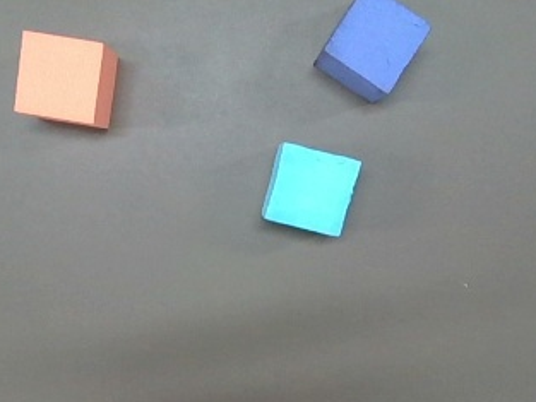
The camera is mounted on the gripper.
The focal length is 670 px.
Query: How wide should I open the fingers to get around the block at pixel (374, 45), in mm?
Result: roughly 59 mm
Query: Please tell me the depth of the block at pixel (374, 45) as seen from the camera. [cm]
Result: roughly 48.1 cm
